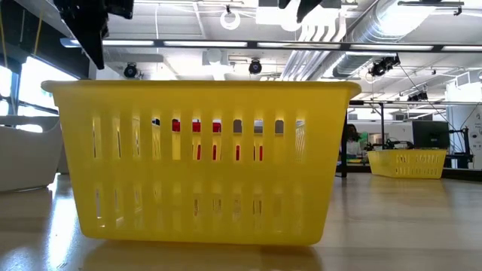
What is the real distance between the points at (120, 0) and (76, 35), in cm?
9.5
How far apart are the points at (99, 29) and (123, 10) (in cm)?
6.3
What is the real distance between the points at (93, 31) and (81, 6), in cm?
6.7
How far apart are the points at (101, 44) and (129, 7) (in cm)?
8.2
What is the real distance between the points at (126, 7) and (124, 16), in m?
0.040
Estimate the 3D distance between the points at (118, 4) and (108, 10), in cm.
3.6
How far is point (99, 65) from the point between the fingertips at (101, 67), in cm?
1.5
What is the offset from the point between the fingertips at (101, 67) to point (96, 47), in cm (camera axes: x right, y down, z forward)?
0.6, -2.7, -2.6
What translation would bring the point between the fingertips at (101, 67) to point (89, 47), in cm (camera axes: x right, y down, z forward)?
-0.3, -2.4, -3.0
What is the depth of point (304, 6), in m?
0.369
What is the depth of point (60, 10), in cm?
34.7
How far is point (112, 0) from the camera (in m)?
0.419
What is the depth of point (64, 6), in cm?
33.7
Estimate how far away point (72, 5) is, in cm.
34.0
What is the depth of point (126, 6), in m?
0.429
